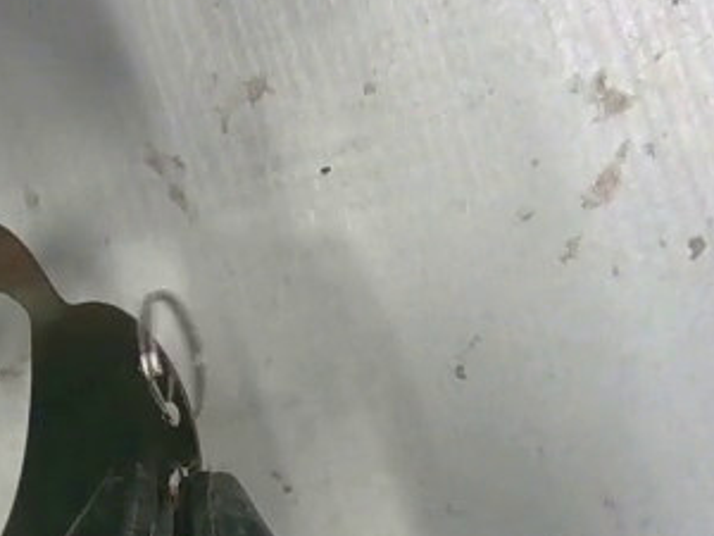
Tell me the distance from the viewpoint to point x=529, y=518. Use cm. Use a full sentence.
From where the picture was taken, point x=529, y=518 is about 22.0 cm away.

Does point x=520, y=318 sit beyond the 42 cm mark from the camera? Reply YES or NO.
NO.

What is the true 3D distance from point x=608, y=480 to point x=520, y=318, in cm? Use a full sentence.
The distance of point x=608, y=480 from point x=520, y=318 is about 3.7 cm.

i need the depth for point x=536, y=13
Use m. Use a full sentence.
The distance from the camera to point x=536, y=13 is 0.208 m.

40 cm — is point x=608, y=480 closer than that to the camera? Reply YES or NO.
YES.

